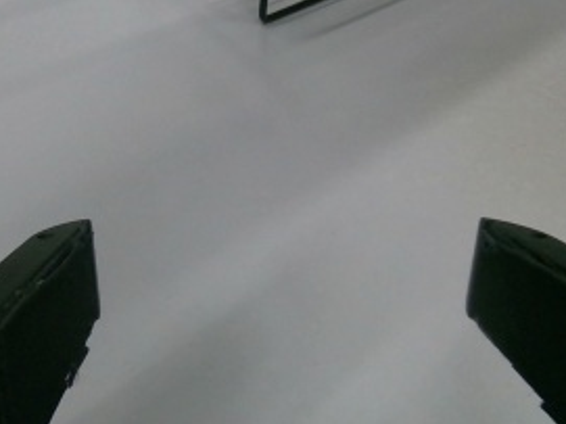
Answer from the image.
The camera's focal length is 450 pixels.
Give me the depth of the spot at (328, 24). Answer in inches. Return JSON.
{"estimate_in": 10.4}
Which of the two, the spot at (178, 26) or the spot at (395, 166), is further from the camera? Return JSON.
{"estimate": "spot at (178, 26)"}
Which object, the spot at (297, 408) or the spot at (381, 224), has more distance to the camera? Return JSON.
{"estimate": "spot at (381, 224)"}
How far is the spot at (328, 24) located from the spot at (395, 166)? Answer in inches. Return JSON.
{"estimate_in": 4.2}
Give me the range from the camera to the spot at (28, 205). Answer in inches. Return JSON.
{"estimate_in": 6.6}
